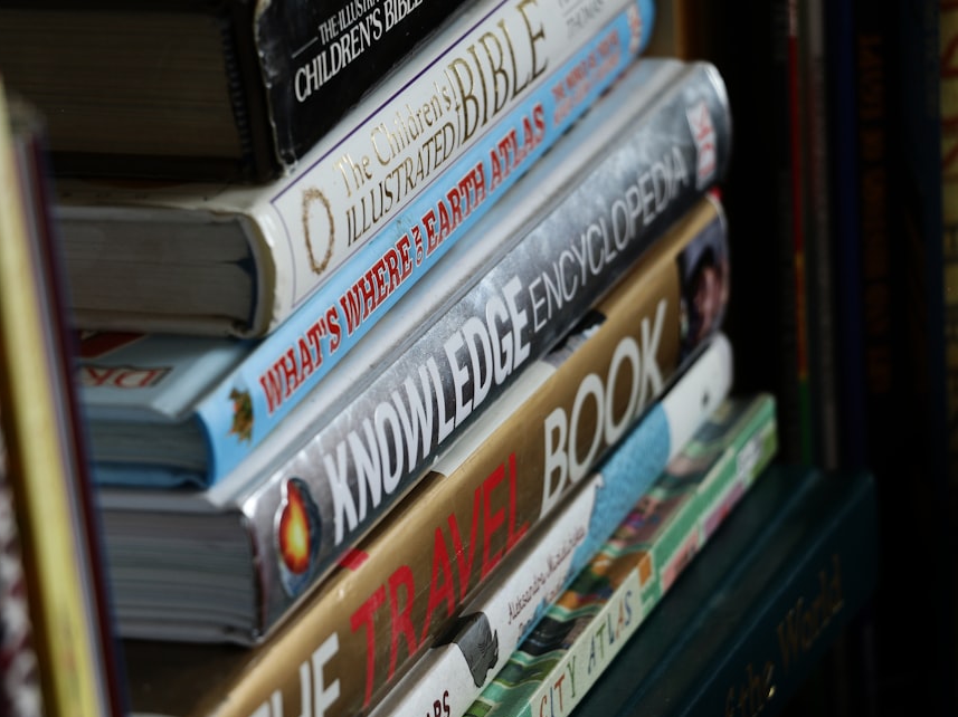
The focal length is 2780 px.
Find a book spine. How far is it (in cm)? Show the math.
Pixel: (487, 316)
Edge pixels: (261, 605), (719, 85)
Apparent span = √((719 − 261)² + (605 − 85)²) = 693 px
True span ≈ 16.0 cm
Distance = focal length × true span ÷ apparent span = 2780 × 16.0 ÷ 693 = 64.2 cm
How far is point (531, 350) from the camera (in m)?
0.66
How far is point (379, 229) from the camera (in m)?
0.60
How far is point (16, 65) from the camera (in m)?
0.56
